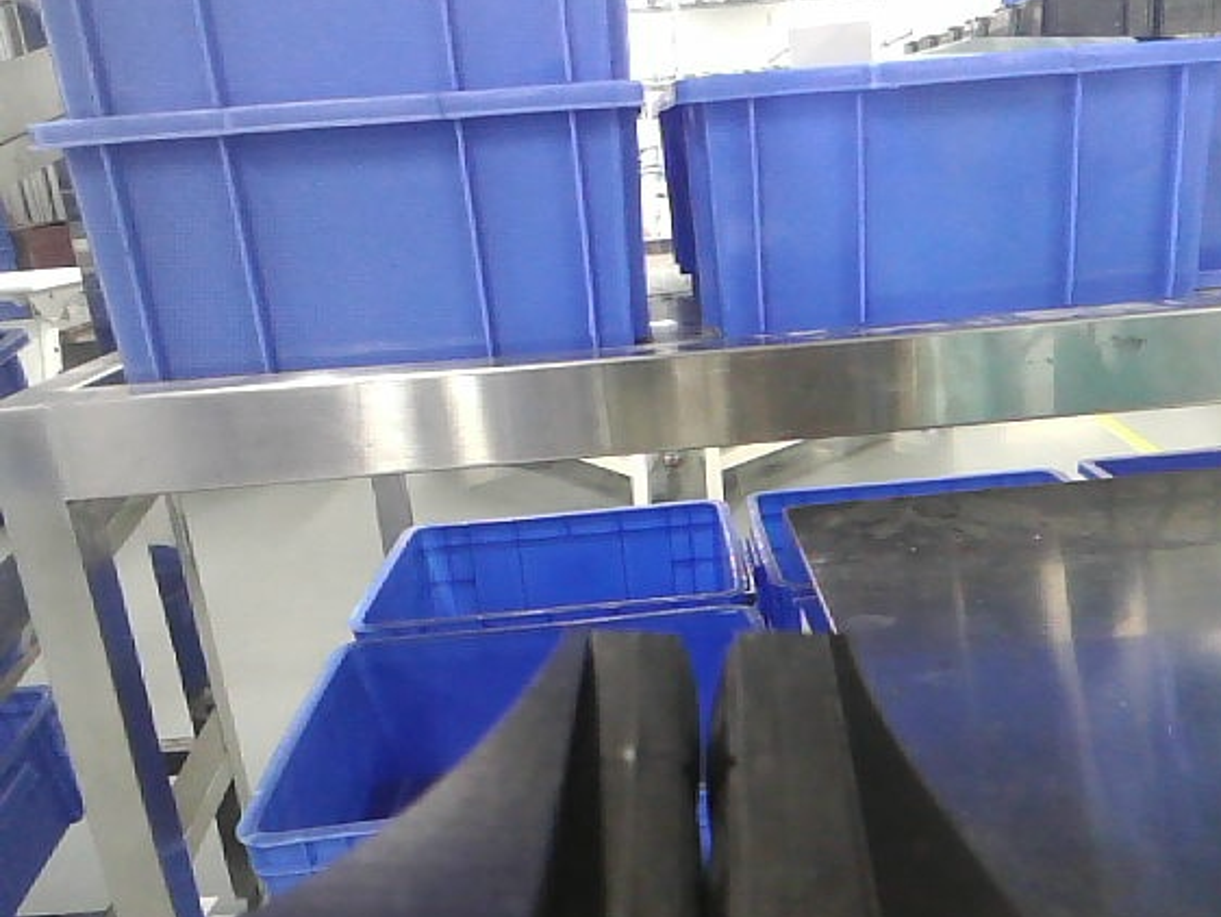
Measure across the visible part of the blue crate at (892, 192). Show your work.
True size ~ 32.3 cm
Edges: (691, 210), (1205, 166)
Size in pixels = sqrt((1205 - 691)**2 + (210 - 166)**2) = 516 px
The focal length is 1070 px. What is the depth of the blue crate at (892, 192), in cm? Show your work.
Depth = focal length * true size / size in pixels = 1070 * 32.3 / 516 = 67.0 cm
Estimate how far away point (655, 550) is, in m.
1.397
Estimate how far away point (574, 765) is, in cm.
9.0
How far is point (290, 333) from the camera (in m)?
0.662
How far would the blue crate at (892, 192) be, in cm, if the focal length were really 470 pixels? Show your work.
Depth = focal length * true size / size in pixels = 470 * 32.3 / 516 = 29.4 cm
